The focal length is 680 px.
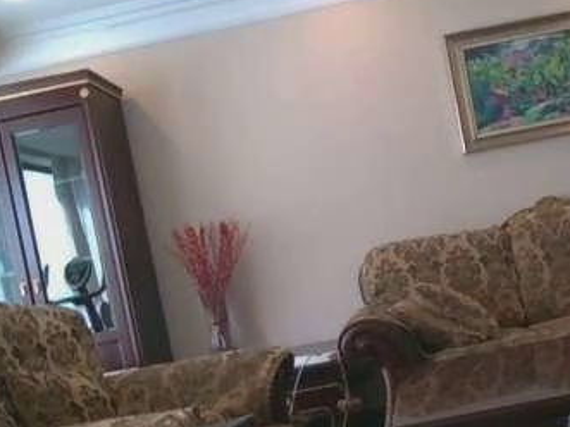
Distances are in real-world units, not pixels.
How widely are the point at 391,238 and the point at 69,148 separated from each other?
1682mm

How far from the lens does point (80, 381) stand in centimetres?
205.5

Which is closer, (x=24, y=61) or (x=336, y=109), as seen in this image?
(x=336, y=109)

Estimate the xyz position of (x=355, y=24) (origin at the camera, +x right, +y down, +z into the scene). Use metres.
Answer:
(0.389, -1.012, 3.737)

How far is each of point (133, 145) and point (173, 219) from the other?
46.1 centimetres

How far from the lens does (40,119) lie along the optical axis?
11.630 feet

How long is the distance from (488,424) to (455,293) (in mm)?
1372

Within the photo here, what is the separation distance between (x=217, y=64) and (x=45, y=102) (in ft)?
2.950

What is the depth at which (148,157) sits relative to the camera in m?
3.890

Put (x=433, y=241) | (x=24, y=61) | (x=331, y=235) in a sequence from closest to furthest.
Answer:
(x=433, y=241) < (x=331, y=235) < (x=24, y=61)

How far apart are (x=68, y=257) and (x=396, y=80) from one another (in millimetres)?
1931

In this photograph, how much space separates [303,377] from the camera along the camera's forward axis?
2.853 meters

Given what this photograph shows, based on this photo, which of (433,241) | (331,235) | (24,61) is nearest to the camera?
(433,241)

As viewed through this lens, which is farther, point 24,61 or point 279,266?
point 24,61

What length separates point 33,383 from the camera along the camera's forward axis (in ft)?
6.228

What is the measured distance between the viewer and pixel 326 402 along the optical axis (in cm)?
282.9

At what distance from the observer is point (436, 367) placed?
2.175 metres

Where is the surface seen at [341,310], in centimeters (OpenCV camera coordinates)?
(31.2, 53.2, 366.6)

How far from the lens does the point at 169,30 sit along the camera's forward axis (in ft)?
12.820

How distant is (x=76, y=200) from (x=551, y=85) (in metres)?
2.526

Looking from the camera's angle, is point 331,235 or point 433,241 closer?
point 433,241

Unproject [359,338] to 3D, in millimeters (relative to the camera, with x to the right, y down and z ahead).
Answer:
(304, 513, 2740)

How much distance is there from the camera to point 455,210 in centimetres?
359.4
